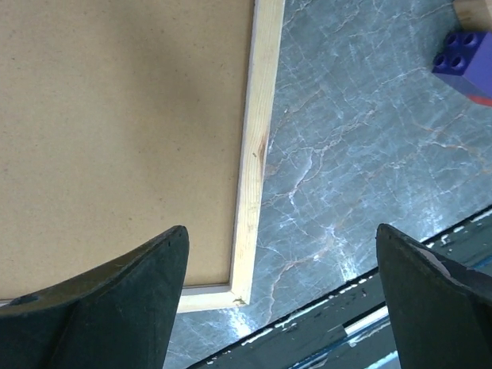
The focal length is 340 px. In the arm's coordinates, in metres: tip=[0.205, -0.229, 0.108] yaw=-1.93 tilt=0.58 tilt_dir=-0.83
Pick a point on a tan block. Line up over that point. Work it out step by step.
Tan block: pixel (491, 15)
Spot straight below the gripper: (242, 170)
Offset right in the image ≈ 0.165 m
Offset up in the image ≈ 0.097 m
Image right, in the arm's axes = (cos(yaw), sin(yaw)) = (cos(-1.93), sin(-1.93)) = (-0.352, -0.936)
Image up, in the arm's axes = (-sin(yaw), cos(yaw)) = (0.936, -0.352)
Move = offset right × image right + offset up × image up = 0.165 × (-0.352, -0.936) + 0.097 × (0.936, -0.352) = (0.033, -0.189) m
New position = tip + move = (0.205, -0.229) + (0.033, -0.189) = (0.238, -0.418) m
Length of the move = √(0.033² + (-0.189)²) = 0.192 m
Already lined up (within 0.02 m)? 0.192 ≥ 0.02, so no
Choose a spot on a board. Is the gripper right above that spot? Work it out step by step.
Board: pixel (108, 96)
Spot straight below the gripper: (242, 170)
Offset right in the image ≈ -0.075 m
Offset up in the image ≈ 0.053 m
Image right, in the arm's axes = (cos(yaw), sin(yaw)) = (cos(-1.93), sin(-1.93)) = (-0.352, -0.936)
Image up, in the arm's axes = (-sin(yaw), cos(yaw)) = (0.936, -0.352)
Move = offset right × image right + offset up × image up = -0.075 × (-0.352, -0.936) + 0.053 × (0.936, -0.352) = (0.076, 0.052) m
New position = tip + move = (0.205, -0.229) + (0.076, 0.052) = (0.281, -0.177) m
Length of the move = √(0.076² + 0.052²) = 0.092 m
Lined up (within 0.02 m)? 0.092 ≥ 0.02, so no
